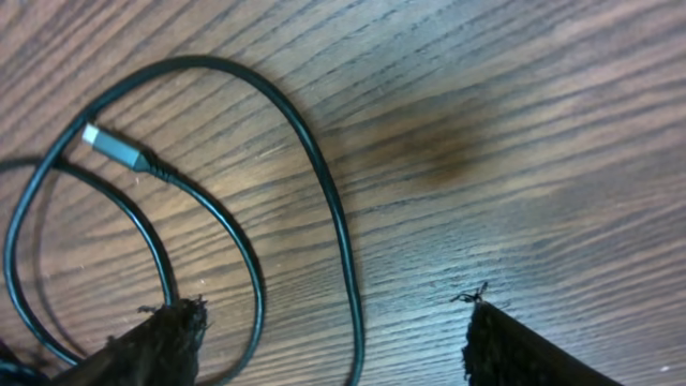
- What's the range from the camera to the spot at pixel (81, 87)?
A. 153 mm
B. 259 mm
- A. 153 mm
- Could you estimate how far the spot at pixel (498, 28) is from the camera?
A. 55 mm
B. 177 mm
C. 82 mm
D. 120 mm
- D. 120 mm
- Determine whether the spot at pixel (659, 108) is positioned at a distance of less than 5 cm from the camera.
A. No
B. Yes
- A. No
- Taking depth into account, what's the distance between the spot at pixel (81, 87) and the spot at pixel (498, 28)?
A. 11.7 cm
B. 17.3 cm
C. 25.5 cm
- B. 17.3 cm
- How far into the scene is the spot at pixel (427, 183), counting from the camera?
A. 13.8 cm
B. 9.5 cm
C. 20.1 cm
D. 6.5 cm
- A. 13.8 cm
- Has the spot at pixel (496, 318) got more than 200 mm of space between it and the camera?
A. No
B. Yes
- A. No
